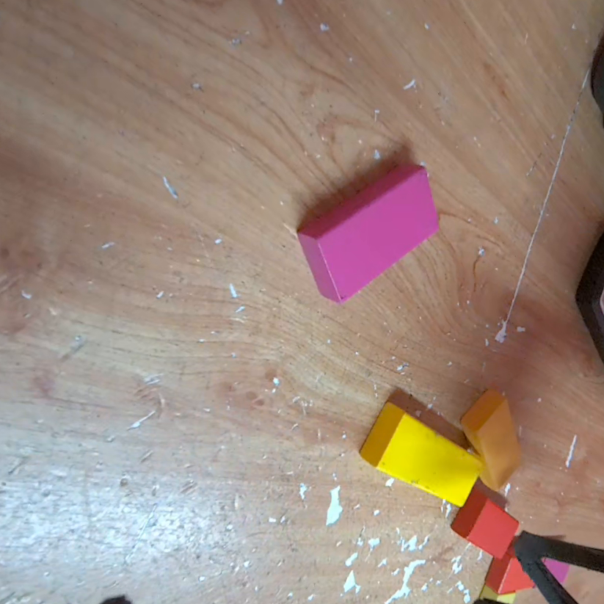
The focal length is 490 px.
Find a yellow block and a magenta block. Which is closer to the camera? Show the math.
Yellow block: pixel (404, 446), depth ≈ 24.9 cm
Magenta block: pixel (380, 223), depth ≈ 20.0 cm
Compare the depths: 20.0 < 24.9
Closer to the camera: magenta block
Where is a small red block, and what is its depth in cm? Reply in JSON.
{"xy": [483, 523], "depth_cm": 32.4}
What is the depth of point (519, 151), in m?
0.268
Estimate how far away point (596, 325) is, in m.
0.365
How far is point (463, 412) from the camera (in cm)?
30.0
